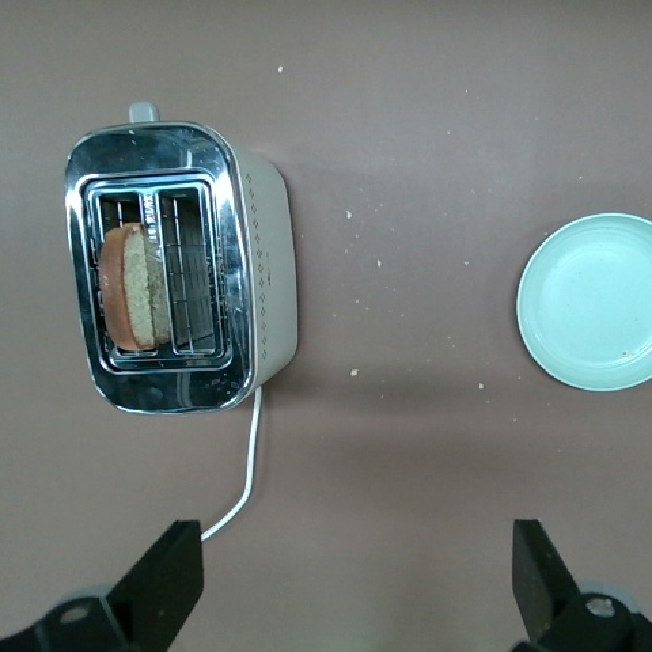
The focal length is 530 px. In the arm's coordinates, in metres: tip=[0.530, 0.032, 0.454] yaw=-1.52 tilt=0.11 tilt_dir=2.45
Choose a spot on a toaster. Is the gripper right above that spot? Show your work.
Toaster: at (208, 200)
Spot straight below the gripper: (413, 318)
Offset right in the image ≈ -0.161 m
Offset up in the image ≈ 0.125 m
Image right, in the arm's axes = (cos(yaw), sin(yaw)) = (cos(-1.52), sin(-1.52)) = (0.051, -0.999)
Image up, in the arm's axes = (-sin(yaw), cos(yaw)) = (0.999, 0.051)
Move = offset right · image right + offset up · image up = -0.161 · (0.051, -0.999) + 0.125 · (0.999, 0.051) = (0.117, 0.167) m
Goal = tip + move = (0.530, 0.032) + (0.117, 0.167) = (0.647, 0.199) m
Distance to move = √(0.117² + 0.167²) = 0.204 m
Lined up (within 0.02 m)? 0.204 ≥ 0.02, so no
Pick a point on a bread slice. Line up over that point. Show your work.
Bread slice: at (131, 265)
Spot straight below the gripper: (413, 318)
Offset right in the image ≈ -0.214 m
Offset up in the image ≈ 0.075 m
Image right, in the arm's axes = (cos(yaw), sin(yaw)) = (cos(-1.52), sin(-1.52)) = (0.051, -0.999)
Image up, in the arm's axes = (-sin(yaw), cos(yaw)) = (0.999, 0.051)
Move = offset right · image right + offset up · image up = -0.214 · (0.051, -0.999) + 0.075 · (0.999, 0.051) = (0.064, 0.218) m
Goal = tip + move = (0.530, 0.032) + (0.064, 0.218) = (0.594, 0.250) m
Distance to move = √(0.064² + 0.218²) = 0.227 m
Lined up already (within 0.02 m)? 0.227 ≥ 0.02, so no
